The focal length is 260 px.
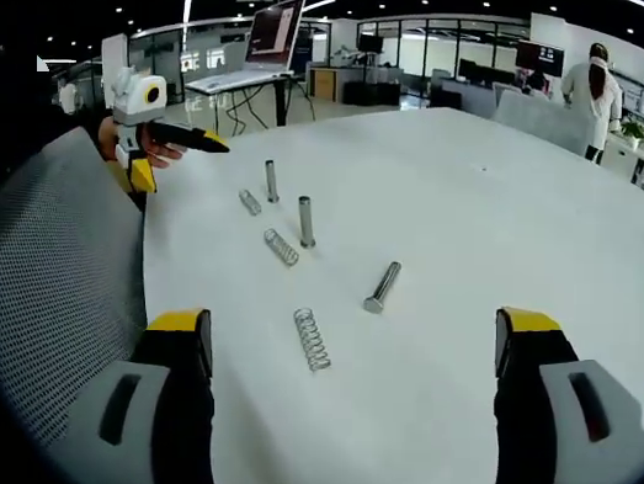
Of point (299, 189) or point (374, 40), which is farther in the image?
point (374, 40)

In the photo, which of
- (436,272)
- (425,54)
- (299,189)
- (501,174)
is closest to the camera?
(436,272)

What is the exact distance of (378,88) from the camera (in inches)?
152.98

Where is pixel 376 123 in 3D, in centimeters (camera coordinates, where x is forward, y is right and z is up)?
(77.7, 17.5, 38.5)

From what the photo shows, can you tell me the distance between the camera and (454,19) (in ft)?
10.722

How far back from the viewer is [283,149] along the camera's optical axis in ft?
1.941

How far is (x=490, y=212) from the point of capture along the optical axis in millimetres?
377

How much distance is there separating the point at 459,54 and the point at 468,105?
206.6 cm

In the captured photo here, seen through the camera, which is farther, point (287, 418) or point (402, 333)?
point (402, 333)

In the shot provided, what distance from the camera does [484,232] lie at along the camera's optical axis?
327 millimetres

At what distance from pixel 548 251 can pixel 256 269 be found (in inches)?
15.75

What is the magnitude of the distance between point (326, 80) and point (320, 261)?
15.667 ft

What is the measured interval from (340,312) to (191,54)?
6.568 m

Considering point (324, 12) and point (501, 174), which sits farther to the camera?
point (324, 12)

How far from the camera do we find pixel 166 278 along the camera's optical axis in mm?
250

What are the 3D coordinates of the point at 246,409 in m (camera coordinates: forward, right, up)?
(0.149, -0.053, -0.117)

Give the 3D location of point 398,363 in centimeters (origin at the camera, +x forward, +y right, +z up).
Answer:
(18.0, 5.6, -9.5)

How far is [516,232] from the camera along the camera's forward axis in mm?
324

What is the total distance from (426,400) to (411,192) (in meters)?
0.353

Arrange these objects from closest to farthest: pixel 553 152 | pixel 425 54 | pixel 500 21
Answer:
pixel 553 152 → pixel 500 21 → pixel 425 54

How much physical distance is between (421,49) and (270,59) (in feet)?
17.542

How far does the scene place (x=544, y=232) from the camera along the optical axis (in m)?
0.322

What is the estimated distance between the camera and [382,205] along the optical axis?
38.8 cm
